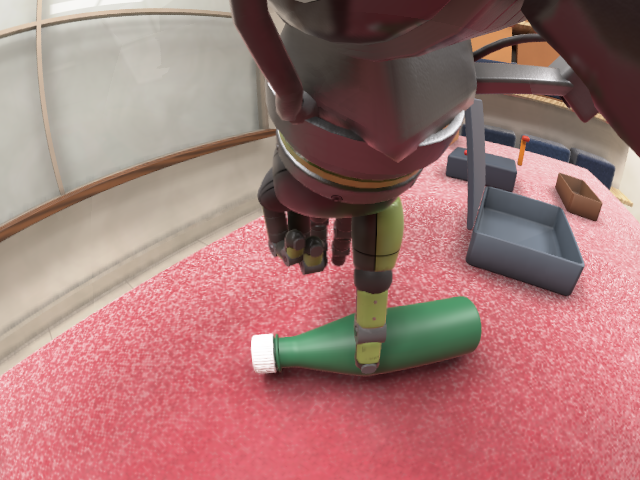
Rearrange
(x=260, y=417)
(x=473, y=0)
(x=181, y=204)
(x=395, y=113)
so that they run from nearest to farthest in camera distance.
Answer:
1. (x=473, y=0)
2. (x=395, y=113)
3. (x=260, y=417)
4. (x=181, y=204)

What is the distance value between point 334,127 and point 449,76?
1.39 inches

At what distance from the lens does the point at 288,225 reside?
0.694 feet

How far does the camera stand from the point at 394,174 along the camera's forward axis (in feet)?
0.280

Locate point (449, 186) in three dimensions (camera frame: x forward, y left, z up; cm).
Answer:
(61.5, -29.6, 12.2)

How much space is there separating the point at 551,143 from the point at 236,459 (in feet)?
7.415

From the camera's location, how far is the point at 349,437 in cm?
17.0

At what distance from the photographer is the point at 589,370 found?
0.179m

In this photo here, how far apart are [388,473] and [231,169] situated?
2223mm

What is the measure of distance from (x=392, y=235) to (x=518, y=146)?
238.3 centimetres

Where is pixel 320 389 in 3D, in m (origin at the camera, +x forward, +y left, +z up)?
(0.207, 0.000, -0.116)

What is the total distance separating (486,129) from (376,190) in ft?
6.877

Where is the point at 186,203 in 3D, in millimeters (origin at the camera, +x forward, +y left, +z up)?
(1872, 927, 253)

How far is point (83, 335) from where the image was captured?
234 mm

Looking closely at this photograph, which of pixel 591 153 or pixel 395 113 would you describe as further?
pixel 591 153

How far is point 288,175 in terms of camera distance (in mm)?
107

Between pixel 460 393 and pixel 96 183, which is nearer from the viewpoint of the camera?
pixel 460 393

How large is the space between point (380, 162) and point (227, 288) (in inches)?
11.08

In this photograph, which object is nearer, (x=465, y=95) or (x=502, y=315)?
(x=465, y=95)

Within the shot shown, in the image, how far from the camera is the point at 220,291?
312 mm

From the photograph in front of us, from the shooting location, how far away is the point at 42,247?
107.2cm

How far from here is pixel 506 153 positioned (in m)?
1.032

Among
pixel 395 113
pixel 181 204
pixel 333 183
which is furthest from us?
pixel 181 204
